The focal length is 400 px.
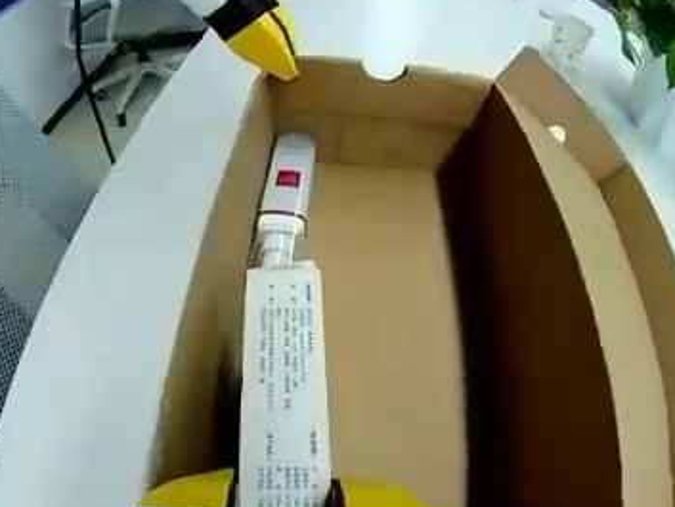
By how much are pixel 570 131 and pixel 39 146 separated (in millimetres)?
406

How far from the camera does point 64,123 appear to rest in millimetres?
1562

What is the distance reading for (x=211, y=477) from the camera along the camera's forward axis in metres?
0.10

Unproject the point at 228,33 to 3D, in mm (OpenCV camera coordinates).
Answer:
(-57, -127, 200)

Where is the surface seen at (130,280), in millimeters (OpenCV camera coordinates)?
(-128, 15, 229)

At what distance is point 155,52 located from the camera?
5.396 feet

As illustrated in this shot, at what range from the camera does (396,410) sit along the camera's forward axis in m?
0.20

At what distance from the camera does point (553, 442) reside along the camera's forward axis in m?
0.14

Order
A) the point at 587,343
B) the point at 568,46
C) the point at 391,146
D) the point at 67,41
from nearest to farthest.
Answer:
1. the point at 587,343
2. the point at 391,146
3. the point at 568,46
4. the point at 67,41

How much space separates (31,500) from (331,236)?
243 millimetres

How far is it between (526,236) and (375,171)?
0.14 metres

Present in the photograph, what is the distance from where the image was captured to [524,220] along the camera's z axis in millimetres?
201

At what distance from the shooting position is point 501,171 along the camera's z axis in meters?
0.23

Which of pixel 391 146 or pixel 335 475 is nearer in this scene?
pixel 335 475

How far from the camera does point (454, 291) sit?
243mm

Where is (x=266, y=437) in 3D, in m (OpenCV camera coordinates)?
(-0.019, 0.052, 0.106)

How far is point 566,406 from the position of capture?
5.54 inches

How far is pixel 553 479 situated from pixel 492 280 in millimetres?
121

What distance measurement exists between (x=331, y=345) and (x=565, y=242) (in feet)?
0.43

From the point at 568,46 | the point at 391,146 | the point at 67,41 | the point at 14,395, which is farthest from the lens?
the point at 67,41

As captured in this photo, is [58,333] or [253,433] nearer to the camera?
[253,433]

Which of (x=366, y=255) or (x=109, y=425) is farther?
(x=366, y=255)

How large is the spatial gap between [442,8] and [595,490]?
725 mm
